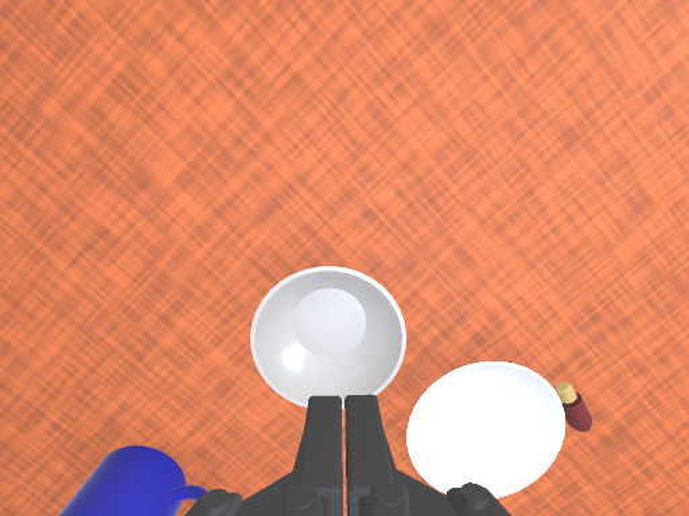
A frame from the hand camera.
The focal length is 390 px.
Operator: How far forward is the plug located at <573, 407>, measured from the fingertips along where the gripper points?
Robot: approximately 180 millimetres
Operator: How far forward is the bowl located at <327, 335>, measured from the fingertips along where the gripper points?
Robot: approximately 189 millimetres
Operator: How far forward is the bowl located at <486, 427>, measured from the fingertips along where the gripper points?
Robot: approximately 196 millimetres
Operator: How far forward is point <199, 269>, measured from the fingertips along where the gripper points?
Robot: approximately 189 millimetres
Operator: How far forward is point <604, 372>, measured from the fingertips along where the gripper points?
Robot: approximately 198 millimetres
Operator: How far forward is point <688, 260>, measured from the fingertips along where the gripper points?
Robot: approximately 192 millimetres
